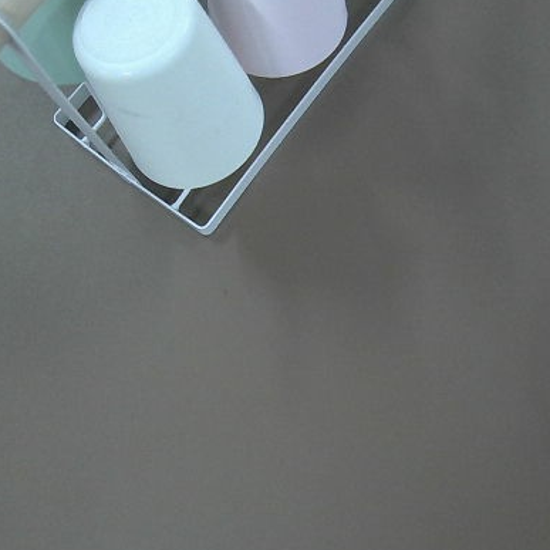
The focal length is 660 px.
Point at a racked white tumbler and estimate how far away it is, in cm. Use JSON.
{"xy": [166, 81], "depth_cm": 28.2}
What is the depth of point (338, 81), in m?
0.44
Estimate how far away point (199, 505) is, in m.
0.40
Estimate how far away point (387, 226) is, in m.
0.42
